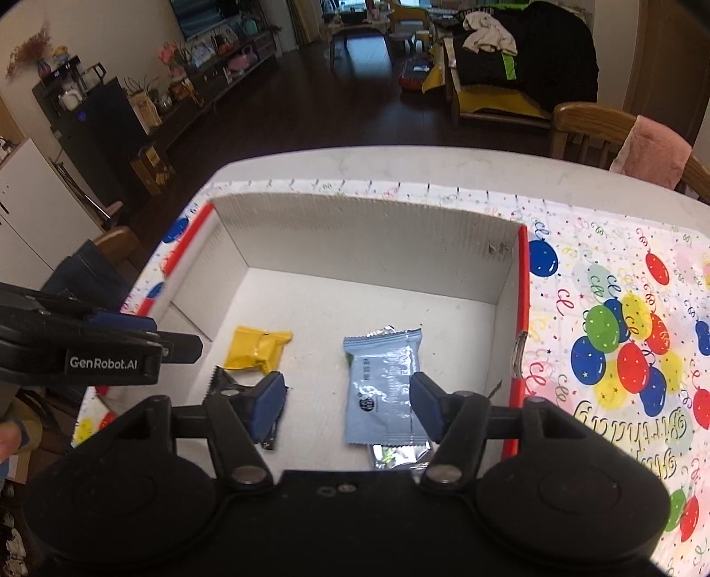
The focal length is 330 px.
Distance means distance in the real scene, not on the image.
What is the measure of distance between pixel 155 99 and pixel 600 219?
2923mm

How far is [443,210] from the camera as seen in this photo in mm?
227

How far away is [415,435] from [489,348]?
107 mm

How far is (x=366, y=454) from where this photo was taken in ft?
0.80

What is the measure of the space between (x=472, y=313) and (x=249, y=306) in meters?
0.23

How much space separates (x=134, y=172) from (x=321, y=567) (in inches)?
95.97

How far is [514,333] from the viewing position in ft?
0.59

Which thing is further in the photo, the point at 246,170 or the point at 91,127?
the point at 91,127

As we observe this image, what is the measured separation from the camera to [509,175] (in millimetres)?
385

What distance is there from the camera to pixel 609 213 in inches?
12.70

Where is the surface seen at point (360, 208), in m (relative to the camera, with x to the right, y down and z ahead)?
(0.009, -0.074, 0.252)

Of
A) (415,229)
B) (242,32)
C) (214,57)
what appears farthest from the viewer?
(242,32)

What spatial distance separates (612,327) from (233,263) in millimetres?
403

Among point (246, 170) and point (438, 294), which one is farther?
point (246, 170)

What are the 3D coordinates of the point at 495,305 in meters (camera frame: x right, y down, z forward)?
(0.138, 0.003, 0.291)

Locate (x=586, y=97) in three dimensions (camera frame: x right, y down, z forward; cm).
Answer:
(125.7, -108.5, 115.1)

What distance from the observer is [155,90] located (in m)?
2.00

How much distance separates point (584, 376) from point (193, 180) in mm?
2230

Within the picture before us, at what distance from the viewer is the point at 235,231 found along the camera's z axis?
0.32 metres

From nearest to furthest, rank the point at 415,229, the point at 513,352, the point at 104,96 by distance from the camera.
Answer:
1. the point at 513,352
2. the point at 415,229
3. the point at 104,96

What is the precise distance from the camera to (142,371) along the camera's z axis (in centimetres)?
12.3

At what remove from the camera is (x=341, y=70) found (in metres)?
2.59
